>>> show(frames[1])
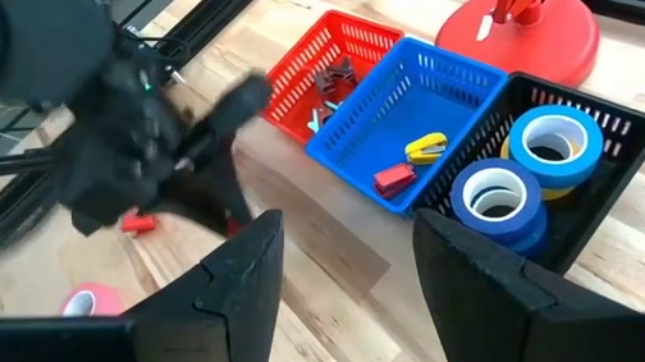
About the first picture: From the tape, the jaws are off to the left as seen in the photo.
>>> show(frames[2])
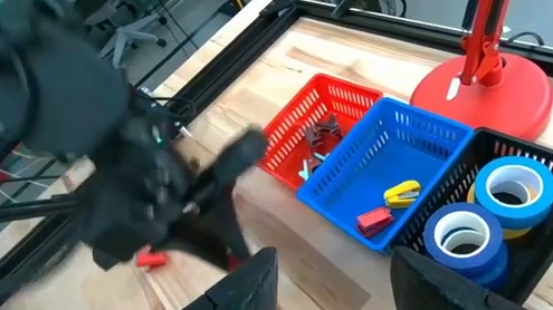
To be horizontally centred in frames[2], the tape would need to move left.
